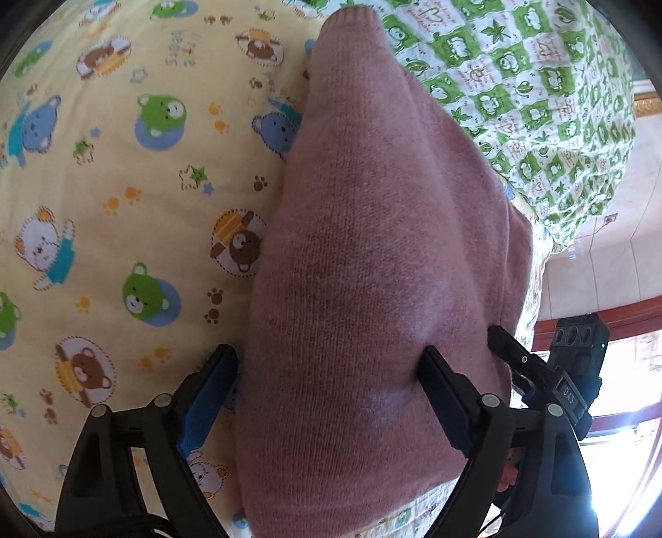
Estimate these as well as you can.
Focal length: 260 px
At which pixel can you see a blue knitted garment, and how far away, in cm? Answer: I don't see the blue knitted garment anywhere in the frame.
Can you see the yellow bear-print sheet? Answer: Yes.
